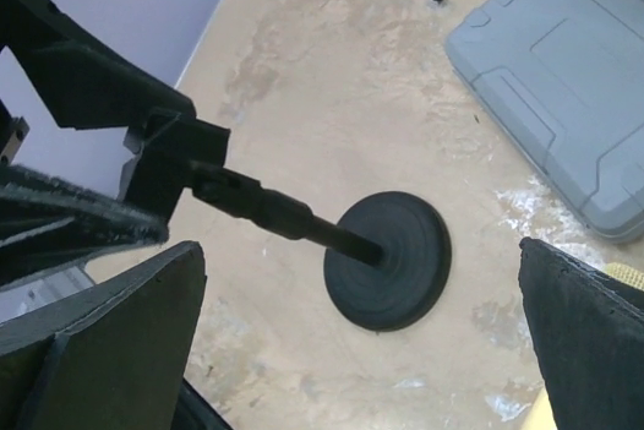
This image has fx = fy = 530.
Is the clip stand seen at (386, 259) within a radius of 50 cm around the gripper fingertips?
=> Yes.
